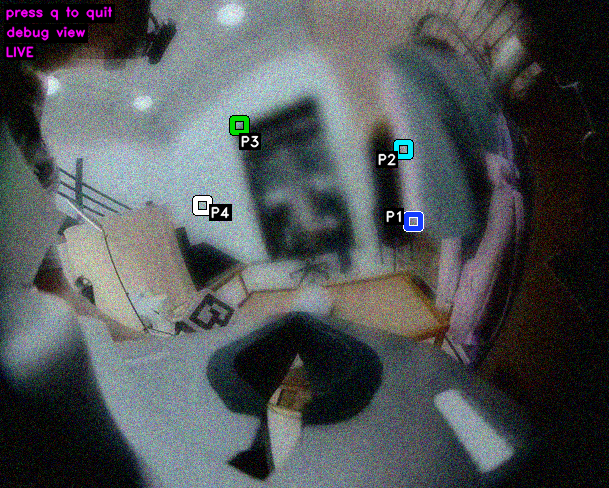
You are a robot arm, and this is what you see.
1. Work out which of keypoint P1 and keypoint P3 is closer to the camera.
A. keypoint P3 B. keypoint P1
B.
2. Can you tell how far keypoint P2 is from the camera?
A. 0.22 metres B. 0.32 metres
B.
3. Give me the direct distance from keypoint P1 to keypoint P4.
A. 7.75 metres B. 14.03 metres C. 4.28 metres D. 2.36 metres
C.
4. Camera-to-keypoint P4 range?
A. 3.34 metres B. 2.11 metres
A.
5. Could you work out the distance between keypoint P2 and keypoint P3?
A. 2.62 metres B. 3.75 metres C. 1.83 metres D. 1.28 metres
B.
